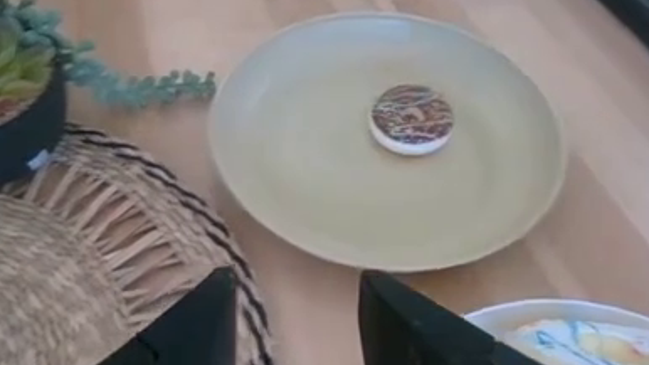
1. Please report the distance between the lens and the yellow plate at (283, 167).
32 centimetres
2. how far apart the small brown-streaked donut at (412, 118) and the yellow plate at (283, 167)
8 centimetres
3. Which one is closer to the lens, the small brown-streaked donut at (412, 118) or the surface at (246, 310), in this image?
the surface at (246, 310)
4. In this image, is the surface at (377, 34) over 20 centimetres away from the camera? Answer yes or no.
yes
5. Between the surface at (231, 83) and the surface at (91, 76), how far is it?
9 centimetres
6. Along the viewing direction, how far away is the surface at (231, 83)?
34 centimetres
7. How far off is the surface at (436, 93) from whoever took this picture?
34 centimetres
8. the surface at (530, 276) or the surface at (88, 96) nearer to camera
the surface at (530, 276)
